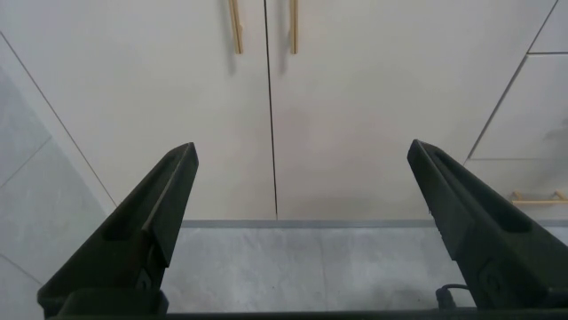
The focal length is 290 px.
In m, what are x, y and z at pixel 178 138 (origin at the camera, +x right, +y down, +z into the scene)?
(-0.195, -0.046, 0.551)

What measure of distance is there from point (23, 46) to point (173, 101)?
22.4 centimetres

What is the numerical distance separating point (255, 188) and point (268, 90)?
0.804 feet

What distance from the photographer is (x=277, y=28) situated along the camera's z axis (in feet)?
1.357

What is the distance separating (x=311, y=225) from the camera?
824 millimetres

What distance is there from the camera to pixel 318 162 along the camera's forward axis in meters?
0.595

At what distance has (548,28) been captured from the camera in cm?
41.8

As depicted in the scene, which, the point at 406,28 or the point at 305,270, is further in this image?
the point at 305,270

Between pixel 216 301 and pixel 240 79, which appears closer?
pixel 240 79

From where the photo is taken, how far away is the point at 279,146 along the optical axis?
0.565m

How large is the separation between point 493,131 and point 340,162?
290mm

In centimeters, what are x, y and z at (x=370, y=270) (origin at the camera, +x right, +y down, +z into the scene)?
(22.7, 27.8, 74.5)

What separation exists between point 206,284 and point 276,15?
629 millimetres

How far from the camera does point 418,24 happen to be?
0.412m

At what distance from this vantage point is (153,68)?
45.6 centimetres

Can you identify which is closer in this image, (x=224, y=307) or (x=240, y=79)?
(x=240, y=79)

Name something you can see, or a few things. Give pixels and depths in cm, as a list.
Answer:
- cabinet doors (356, 98): 49.4 cm

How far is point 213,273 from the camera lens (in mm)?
743
